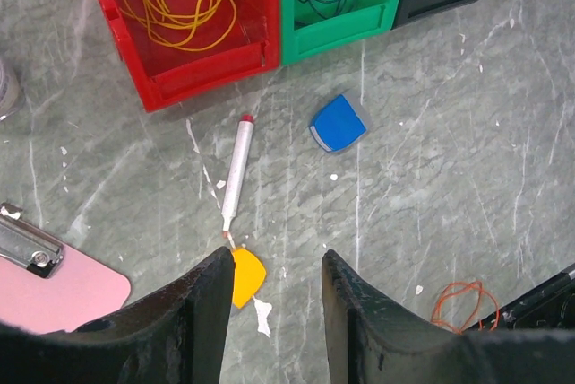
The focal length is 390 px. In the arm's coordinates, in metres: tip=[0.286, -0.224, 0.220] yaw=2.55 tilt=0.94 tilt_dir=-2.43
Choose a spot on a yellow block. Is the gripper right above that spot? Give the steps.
Yellow block: pixel (250, 274)
Spot straight below the gripper: (206, 228)
Offset right in the image ≈ 0.035 m
Offset up in the image ≈ -0.040 m
Image right, in the arm's axes = (cos(yaw), sin(yaw)) = (cos(2.55), sin(2.55)) = (-0.830, 0.558)
Image up, in the arm's axes = (-sin(yaw), cos(yaw)) = (-0.558, -0.830)
Move = offset right · image right + offset up · image up = 0.035 · (-0.830, 0.558) + (-0.040) · (-0.558, -0.830) = (-0.007, 0.053) m
New position = tip + move = (0.286, -0.224) + (-0.007, 0.053) = (0.279, -0.171) m
Distance to move = √((-0.007)² + 0.053²) = 0.053 m
Lined up (within 0.02 m)? 0.053 ≥ 0.02, so no
